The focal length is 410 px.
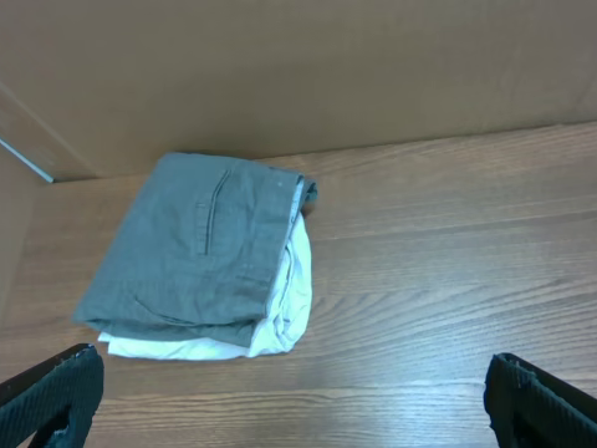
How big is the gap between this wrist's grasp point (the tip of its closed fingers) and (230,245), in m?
0.442

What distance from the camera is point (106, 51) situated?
49.1 cm

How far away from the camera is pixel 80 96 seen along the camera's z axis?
1.830 ft

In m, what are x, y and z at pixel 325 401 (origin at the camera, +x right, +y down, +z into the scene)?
(0.035, 0.230, 0.522)

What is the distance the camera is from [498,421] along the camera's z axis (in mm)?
91

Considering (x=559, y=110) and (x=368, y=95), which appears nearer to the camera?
(x=368, y=95)

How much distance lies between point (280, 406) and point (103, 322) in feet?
0.839

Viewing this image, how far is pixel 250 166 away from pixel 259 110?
98 mm

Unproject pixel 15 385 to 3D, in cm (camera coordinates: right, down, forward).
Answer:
(-5.0, 2.8, 7.0)

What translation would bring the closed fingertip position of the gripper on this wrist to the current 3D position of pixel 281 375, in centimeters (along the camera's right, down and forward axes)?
(-2.1, 17.0, 44.8)

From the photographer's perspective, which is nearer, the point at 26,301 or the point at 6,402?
the point at 6,402

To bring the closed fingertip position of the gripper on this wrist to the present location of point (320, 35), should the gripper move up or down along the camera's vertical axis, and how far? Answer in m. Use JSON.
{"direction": "up", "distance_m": 0.263}

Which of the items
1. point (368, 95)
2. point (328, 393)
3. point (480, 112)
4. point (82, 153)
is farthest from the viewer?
point (82, 153)

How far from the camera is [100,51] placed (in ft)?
1.611

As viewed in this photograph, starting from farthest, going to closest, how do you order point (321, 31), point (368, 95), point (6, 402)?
1. point (368, 95)
2. point (321, 31)
3. point (6, 402)

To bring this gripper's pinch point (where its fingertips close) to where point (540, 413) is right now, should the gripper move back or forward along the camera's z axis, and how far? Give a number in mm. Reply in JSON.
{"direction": "back", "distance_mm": 19}

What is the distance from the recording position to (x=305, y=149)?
695 millimetres

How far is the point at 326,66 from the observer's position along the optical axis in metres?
0.531

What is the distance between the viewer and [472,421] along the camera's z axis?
0.490m

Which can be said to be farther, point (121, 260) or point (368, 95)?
point (368, 95)

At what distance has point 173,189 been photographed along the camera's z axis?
566 mm

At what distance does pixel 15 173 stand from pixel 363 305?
62.5 cm

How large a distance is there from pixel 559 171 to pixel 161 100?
609mm

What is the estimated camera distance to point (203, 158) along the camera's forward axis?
59.7cm

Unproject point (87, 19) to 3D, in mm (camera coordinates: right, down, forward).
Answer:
(-238, -231, 451)

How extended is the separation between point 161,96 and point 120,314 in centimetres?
30.0

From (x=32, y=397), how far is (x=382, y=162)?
2.116 ft
